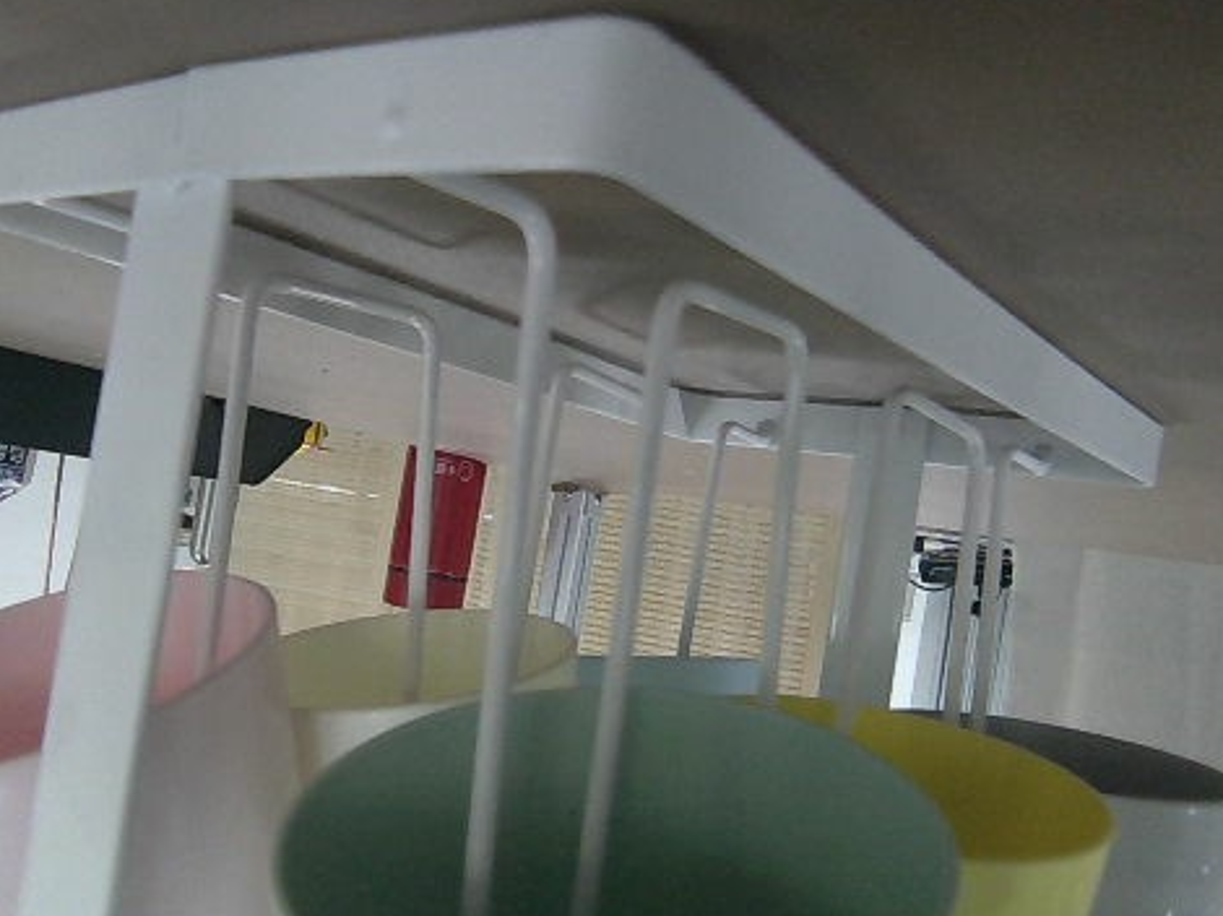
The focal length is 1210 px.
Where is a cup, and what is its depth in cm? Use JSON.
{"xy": [779, 873], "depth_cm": 17.7}
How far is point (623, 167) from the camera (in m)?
0.113
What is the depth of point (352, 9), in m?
0.122
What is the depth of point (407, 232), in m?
0.217
